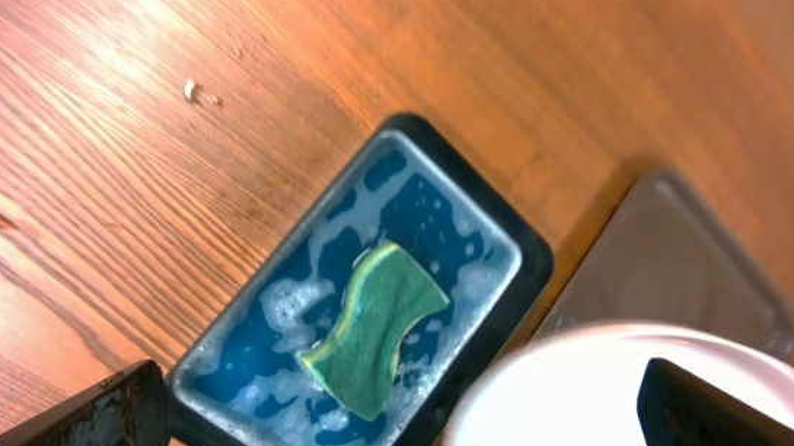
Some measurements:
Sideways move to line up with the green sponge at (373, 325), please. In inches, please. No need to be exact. 1 inch left
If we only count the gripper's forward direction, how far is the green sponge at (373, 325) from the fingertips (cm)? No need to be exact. 22 centimeters
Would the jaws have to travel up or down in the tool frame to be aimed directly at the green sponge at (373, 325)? down
